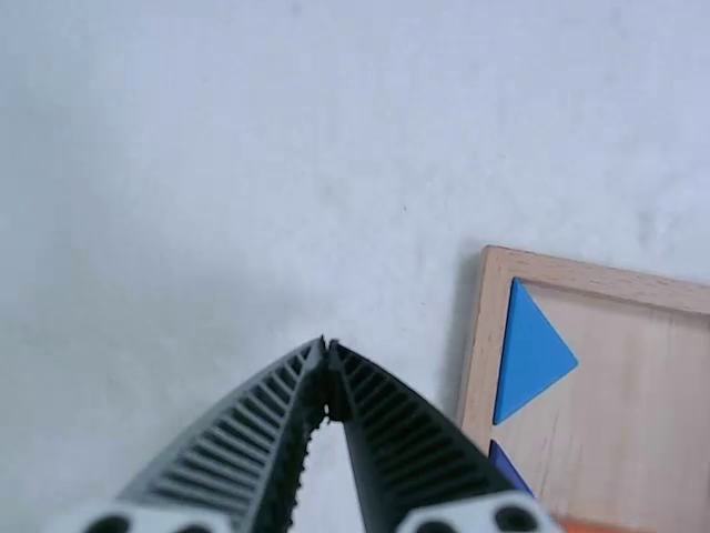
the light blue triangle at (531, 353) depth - 15.3 centimeters
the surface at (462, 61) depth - 17.0 centimeters
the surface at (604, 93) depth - 16.9 centimeters
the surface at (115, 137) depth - 16.6 centimeters
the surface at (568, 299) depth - 15.8 centimeters
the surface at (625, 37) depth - 17.2 centimeters
